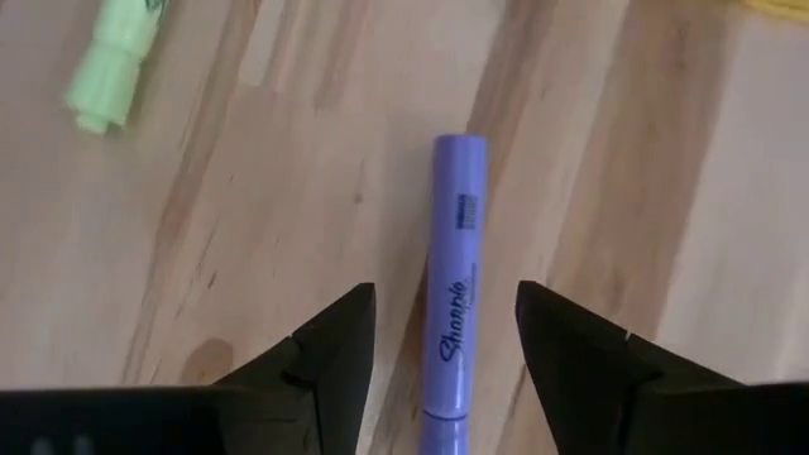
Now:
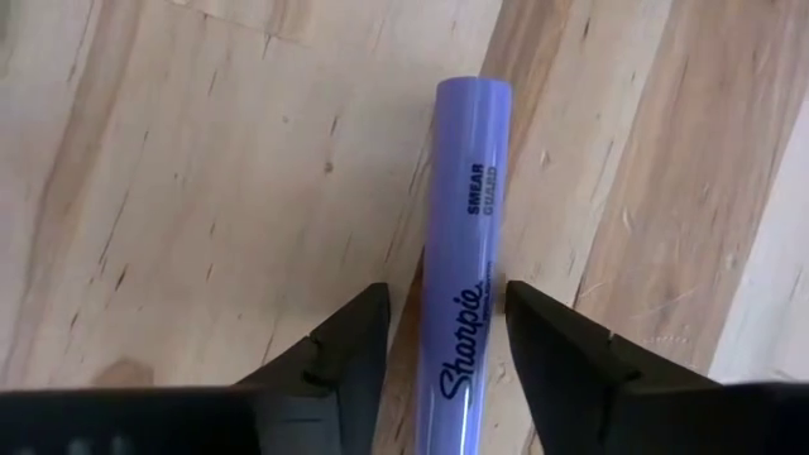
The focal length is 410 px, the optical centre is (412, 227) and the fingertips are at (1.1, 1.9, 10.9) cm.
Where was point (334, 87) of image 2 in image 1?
[361, 140]
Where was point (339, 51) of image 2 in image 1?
[365, 115]
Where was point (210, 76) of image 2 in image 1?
[276, 136]
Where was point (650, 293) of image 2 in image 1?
[604, 285]
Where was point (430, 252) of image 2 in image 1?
[431, 255]
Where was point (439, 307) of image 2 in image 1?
[437, 294]
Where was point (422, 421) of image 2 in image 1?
[428, 379]
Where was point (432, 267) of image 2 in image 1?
[433, 265]
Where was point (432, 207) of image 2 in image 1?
[433, 224]
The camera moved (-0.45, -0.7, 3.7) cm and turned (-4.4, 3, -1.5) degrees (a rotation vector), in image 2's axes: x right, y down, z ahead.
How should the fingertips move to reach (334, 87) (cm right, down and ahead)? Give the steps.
Same point in image 1: (361, 140)
Lens distortion: small
Corrected for the turn = (361, 140) rotated by (4.4, -3, 1.5) degrees = (341, 104)
Shift in y = 104 - 87 = 17 px
Pixels from centre = 104 - 227 = -123 px
Depth = (focal length * move down - pixels from centre * move ahead) / shift = (410 * (-0.7) - (-123) * 3.7) / 17 = (-287 - (-455.1)) / 17 = 168.1 / 17 = 9.9 cm
Right of the camera = (x - centre x) * depth / focal length = (334 - 412) * 9.9 / 410 = -1.9 cm
Down from the camera = (y - centre y) * depth / focal length = (87 - 227) * 9.9 / 410 = -3.4 cm
From the fingertips = (right, down, depth) - fingertips = (-1.9, -3.4, 9.9) - (1.1, 1.9, 10.9) = (-3.0, -5.3, -1.0) cm
Would closing now pinch that exact spot? no
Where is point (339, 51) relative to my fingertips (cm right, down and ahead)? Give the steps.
Same point in image 1: (365, 115)
Lens distortion: small
Corrected for the turn = (365, 115) rotated by (4.4, -3, 1.5) degrees = (345, 78)
Shift in y = 78 - 51 = 27 px
Pixels from centre = 78 - 227 = -149 px
Depth = (focal length * move down - pixels from centre * move ahead) / shift = (410 * (-0.7) - (-149) * 3.7) / 27 = (-287 - (-551.3)) / 27 = 264.3 / 27 = 9.8 cm
Right of the camera = (x - centre x) * depth / focal length = (339 - 412) * 9.8 / 410 = -1.7 cm
Down from the camera = (y - centre y) * depth / focal length = (51 - 227) * 9.8 / 410 = -4.2 cm
From the fingertips = (right, down, depth) - fingertips = (-1.7, -4.2, 9.8) - (1.1, 1.9, 10.9) = (-2.8, -6.1, -1.1) cm
Would closing now pinch that exact spot? no
